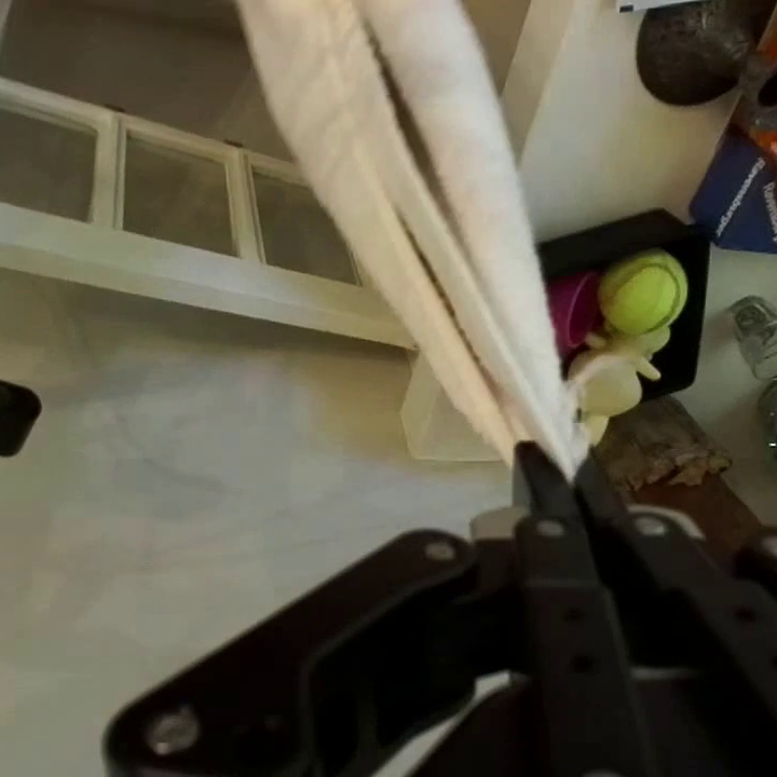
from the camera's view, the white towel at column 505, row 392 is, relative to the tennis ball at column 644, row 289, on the left.
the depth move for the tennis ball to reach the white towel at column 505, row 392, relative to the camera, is closer
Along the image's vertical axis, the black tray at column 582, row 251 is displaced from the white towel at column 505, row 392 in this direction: up.
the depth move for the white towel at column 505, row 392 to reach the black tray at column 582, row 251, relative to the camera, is farther
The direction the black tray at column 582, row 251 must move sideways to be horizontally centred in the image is left.
